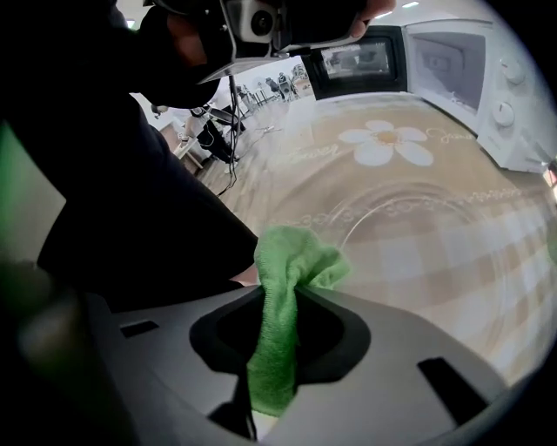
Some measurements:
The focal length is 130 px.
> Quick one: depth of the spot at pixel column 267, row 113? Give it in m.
3.417 meters
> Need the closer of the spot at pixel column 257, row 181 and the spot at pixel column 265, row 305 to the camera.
the spot at pixel column 265, row 305
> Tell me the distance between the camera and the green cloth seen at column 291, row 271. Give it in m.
0.106 meters
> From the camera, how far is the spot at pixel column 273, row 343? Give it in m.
0.082 meters
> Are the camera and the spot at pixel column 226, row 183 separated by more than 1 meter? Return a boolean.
true
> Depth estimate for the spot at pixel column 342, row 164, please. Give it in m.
0.191 meters
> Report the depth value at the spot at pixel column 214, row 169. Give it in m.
2.682 meters
